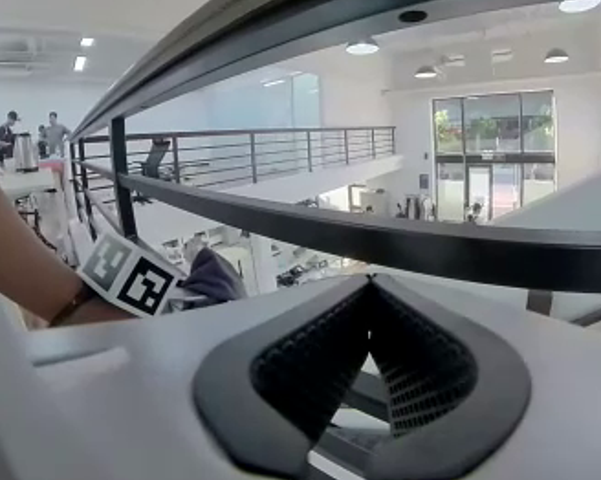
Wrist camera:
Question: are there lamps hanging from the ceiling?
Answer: yes, there are

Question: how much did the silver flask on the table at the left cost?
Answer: can't tell from the photo

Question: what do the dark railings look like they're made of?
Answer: painted metal, it seems

Question: From the cloth at x=211, y=273, how far is the point at x=561, y=129? Round it. Use a full sentence.
Answer: The vector from the cloth at x=211, y=273 to the point at x=561, y=129 has a length of 728 centimeters.

Question: Say whether the point at x=382, y=2 sits closer to the lens than the point at x=270, y=281 does. True or false?
Answer: True

Question: I'd like the distance from the camera to the cloth at x=211, y=273. Round it. Use a full sentence.
Answer: The image puts the cloth at x=211, y=273 at a depth of 39 centimeters.

Question: Can you tell how far the point at x=448, y=147 is from the camera? Round it. Use a full sentence.
Answer: The camera's distance to the point at x=448, y=147 comes out to 618 centimeters.

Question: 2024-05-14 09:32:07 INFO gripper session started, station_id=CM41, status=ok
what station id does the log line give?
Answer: CM41

